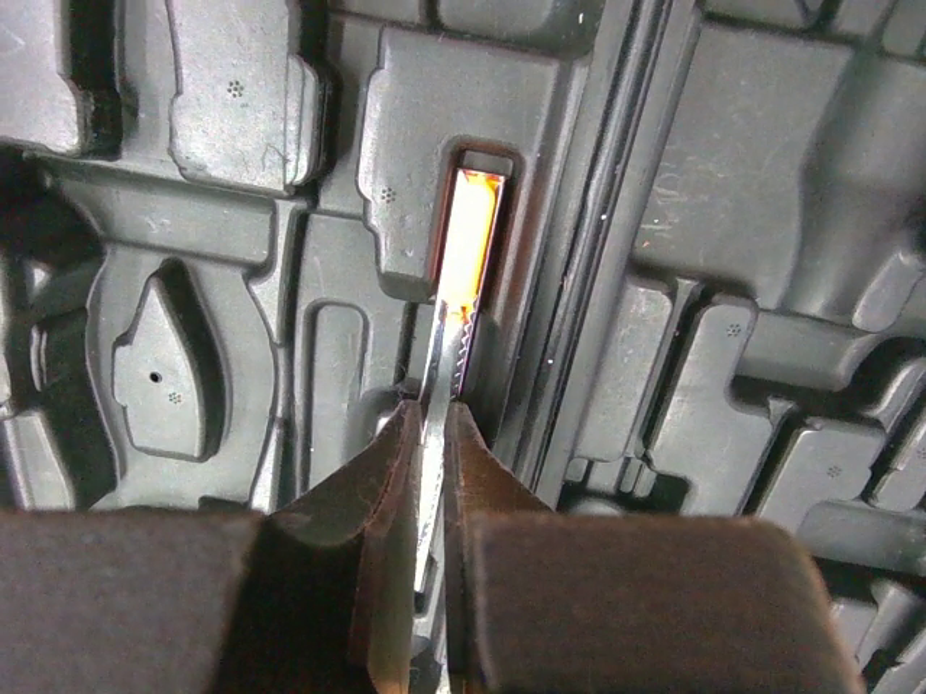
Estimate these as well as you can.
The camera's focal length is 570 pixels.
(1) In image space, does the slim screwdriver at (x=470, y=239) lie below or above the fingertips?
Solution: Above.
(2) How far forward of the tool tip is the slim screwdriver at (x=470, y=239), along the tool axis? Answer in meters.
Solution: 0.017 m.
